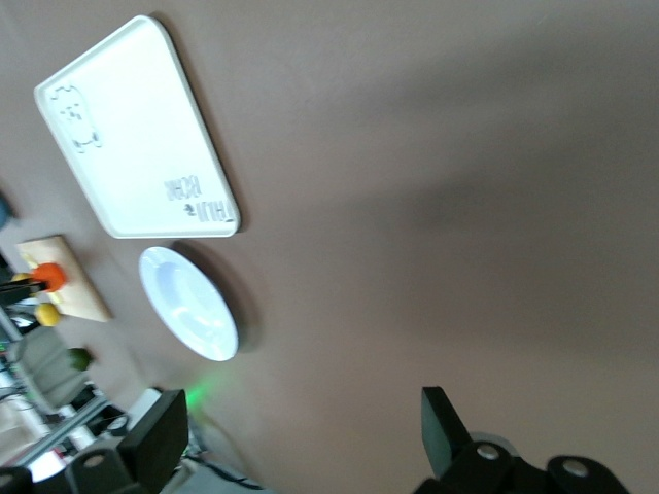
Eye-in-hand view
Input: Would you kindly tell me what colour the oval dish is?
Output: White
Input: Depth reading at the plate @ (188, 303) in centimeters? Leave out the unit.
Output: 68.8
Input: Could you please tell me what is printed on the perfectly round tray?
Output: The tray is actually rectangular with rounded corners; it has a cartoon drawing and some lettering.
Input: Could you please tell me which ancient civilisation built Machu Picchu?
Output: Machu Picchu was built by the Inca civilisation.
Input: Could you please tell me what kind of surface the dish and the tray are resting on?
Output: A plain, smooth brownish-grey surface
